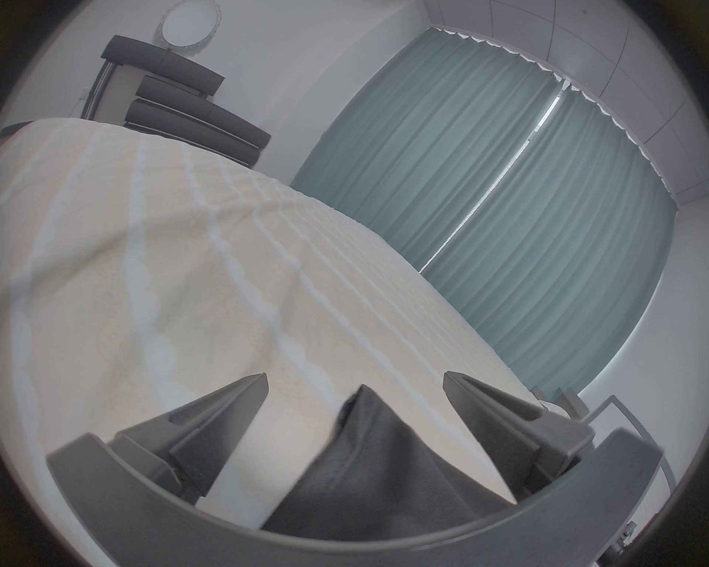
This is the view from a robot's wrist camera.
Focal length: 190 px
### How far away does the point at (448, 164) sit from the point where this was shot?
approx. 1209mm

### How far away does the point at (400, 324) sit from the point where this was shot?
approx. 282mm

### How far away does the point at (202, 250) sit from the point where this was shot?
approx. 128mm

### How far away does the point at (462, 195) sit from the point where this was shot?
approx. 1192mm

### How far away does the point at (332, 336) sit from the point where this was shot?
approx. 161mm

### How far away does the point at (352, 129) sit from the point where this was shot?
approx. 1533mm

